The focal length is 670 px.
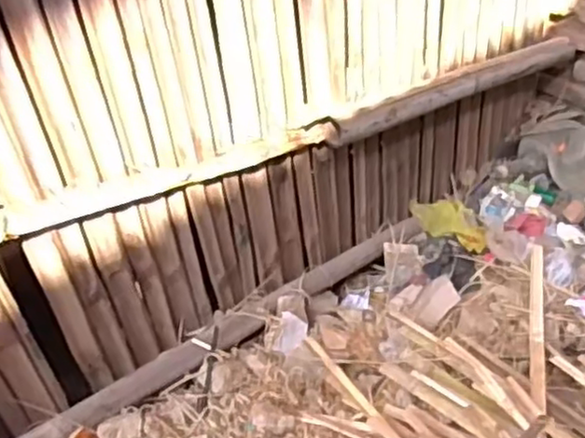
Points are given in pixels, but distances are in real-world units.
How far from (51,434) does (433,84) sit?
33.80 inches

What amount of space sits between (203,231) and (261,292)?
173 millimetres

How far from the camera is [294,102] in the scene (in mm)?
1114

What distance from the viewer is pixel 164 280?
3.531 feet

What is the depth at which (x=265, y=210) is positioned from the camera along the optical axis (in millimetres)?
1157

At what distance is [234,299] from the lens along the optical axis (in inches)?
46.04

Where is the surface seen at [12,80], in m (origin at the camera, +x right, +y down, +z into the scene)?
(-0.311, -0.157, 0.870)

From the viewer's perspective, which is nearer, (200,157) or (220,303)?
(200,157)

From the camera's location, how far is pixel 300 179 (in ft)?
3.900

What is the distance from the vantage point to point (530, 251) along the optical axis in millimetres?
1281

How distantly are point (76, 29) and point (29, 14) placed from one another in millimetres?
53

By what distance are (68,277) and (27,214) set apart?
10.6 cm

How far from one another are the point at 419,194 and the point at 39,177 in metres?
0.776

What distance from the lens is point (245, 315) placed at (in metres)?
1.141

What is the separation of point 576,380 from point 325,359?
42.2 cm

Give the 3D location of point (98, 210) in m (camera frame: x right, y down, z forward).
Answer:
(-0.249, -0.009, 0.972)

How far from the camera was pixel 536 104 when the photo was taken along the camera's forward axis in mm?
1617

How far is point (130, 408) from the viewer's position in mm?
1020

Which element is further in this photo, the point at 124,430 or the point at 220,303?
the point at 220,303

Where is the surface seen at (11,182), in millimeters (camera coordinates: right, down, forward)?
(-326, -41, 900)
